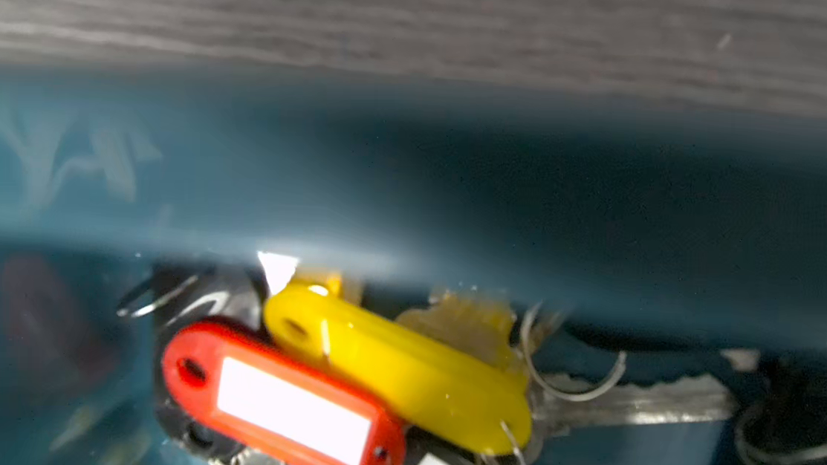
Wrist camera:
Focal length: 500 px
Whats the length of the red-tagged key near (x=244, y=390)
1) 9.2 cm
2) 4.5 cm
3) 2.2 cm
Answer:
2
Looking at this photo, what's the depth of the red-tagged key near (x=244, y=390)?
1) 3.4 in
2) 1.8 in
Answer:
1
